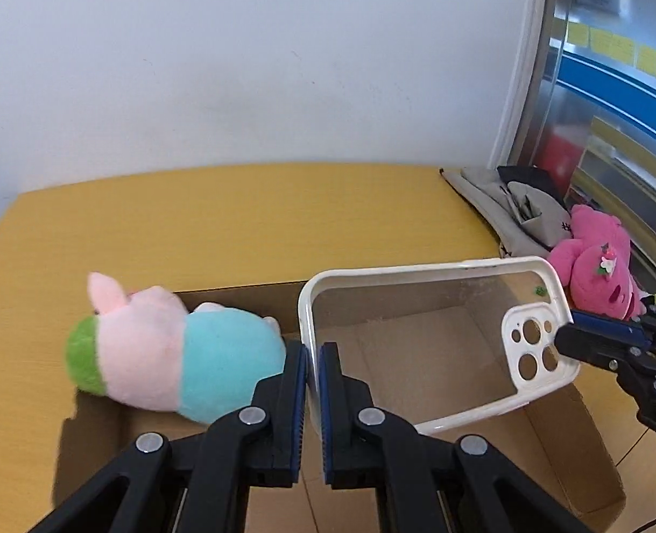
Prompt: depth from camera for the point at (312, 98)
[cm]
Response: 61.4

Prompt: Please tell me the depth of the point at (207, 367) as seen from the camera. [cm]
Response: 21.2

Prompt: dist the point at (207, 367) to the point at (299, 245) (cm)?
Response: 29.5

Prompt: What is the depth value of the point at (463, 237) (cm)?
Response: 55.4

